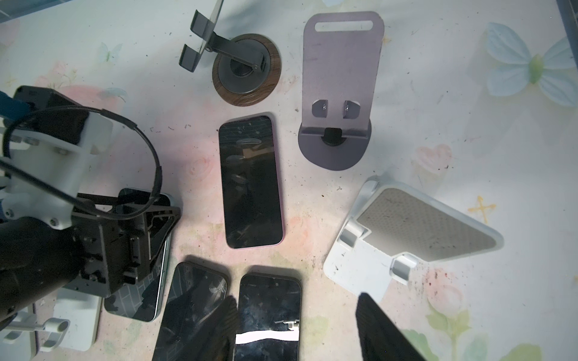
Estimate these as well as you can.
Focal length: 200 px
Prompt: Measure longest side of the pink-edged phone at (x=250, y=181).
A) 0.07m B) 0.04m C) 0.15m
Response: C)

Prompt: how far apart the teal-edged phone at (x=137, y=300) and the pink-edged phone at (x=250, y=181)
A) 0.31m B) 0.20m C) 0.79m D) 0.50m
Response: B)

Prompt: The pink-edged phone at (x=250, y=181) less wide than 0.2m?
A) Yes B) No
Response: A)

